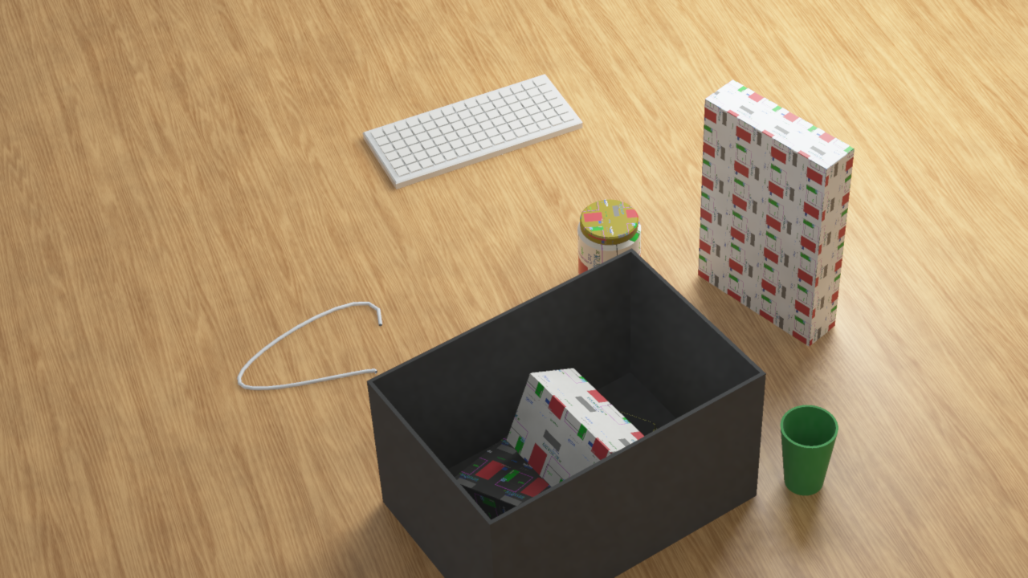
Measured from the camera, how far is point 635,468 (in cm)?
219.4

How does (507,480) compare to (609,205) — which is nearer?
(507,480)

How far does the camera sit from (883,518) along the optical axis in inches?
92.79

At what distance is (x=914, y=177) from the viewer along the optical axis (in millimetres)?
2797

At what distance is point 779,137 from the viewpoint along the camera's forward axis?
2392mm

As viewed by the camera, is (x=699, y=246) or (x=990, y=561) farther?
(x=699, y=246)

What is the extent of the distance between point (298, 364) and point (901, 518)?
31.74 inches

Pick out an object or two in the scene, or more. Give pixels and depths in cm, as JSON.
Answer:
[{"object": "box", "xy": [773, 211], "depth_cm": 246.9}, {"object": "keyboard", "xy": [471, 131], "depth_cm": 288.1}]

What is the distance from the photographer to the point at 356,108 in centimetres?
295.6

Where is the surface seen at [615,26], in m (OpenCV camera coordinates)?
(0.161, -0.415, 3.077)

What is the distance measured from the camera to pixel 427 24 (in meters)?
3.101

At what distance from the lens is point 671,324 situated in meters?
2.380

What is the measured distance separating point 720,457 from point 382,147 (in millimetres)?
829

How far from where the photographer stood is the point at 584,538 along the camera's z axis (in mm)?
2218

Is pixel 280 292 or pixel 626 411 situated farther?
pixel 280 292

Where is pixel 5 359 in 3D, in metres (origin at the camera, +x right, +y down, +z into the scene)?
(-0.681, 0.094, 2.605)

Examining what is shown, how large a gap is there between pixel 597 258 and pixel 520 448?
354 millimetres

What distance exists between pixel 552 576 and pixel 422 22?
1.173 m
